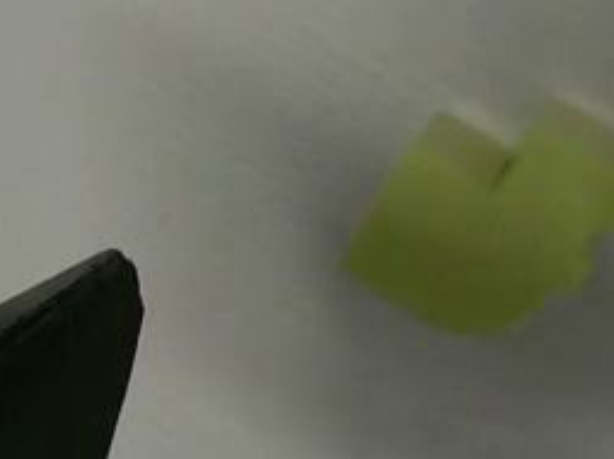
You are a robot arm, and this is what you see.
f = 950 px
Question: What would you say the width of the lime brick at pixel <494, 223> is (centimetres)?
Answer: 4.2 cm

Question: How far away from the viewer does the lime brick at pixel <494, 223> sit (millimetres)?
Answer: 181 mm

